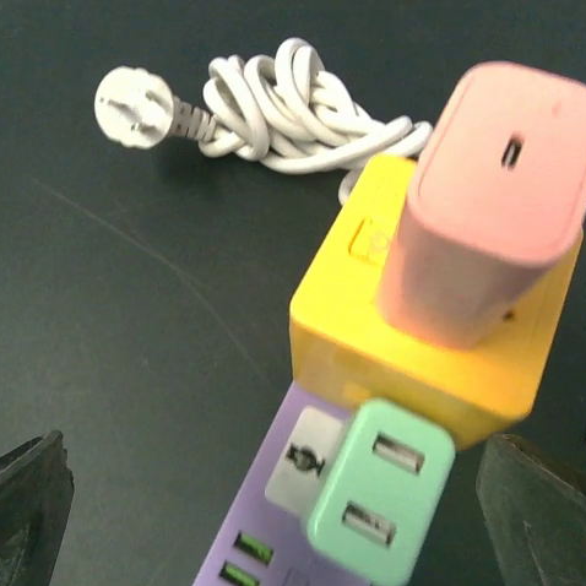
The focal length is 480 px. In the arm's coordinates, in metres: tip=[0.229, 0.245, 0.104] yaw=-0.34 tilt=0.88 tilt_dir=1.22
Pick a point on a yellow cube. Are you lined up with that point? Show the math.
Yellow cube: at (350, 358)
Spot straight below the gripper: (275, 482)
Offset right in the picture ≈ 0.019 m
Offset up in the picture ≈ 0.026 m
Picture right, in the arm's axes = (cos(yaw), sin(yaw)) = (cos(-0.34), sin(-0.34)) = (0.943, -0.333)
Picture up, in the arm's axes = (-sin(yaw), cos(yaw)) = (0.333, 0.943)
Move = offset right × picture right + offset up × picture up = 0.019 × (0.943, -0.333) + 0.026 × (0.333, 0.943) = (0.027, 0.018) m
Goal = tip + move = (0.229, 0.245) + (0.027, 0.018) = (0.256, 0.263) m
Length of the move = √(0.027² + 0.018²) = 0.032 m
Lined up (within 0.02 m)? 0.032 ≥ 0.02, so no
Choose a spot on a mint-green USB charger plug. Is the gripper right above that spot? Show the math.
Mint-green USB charger plug: at (369, 517)
Spot straight below the gripper: (275, 482)
Offset right in the picture ≈ 0.022 m
Offset up in the picture ≈ -0.010 m
Picture right, in the arm's axes = (cos(yaw), sin(yaw)) = (cos(-0.34), sin(-0.34)) = (0.943, -0.333)
Picture up, in the arm's axes = (-sin(yaw), cos(yaw)) = (0.333, 0.943)
Move = offset right × picture right + offset up × picture up = 0.022 × (0.943, -0.333) + (-0.010) × (0.333, 0.943) = (0.017, -0.017) m
Goal = tip + move = (0.229, 0.245) + (0.017, -0.017) = (0.246, 0.228) m
Length of the move = √(0.017² + (-0.017)²) = 0.024 m
Lined up (within 0.02 m)? 0.024 ≥ 0.02, so no
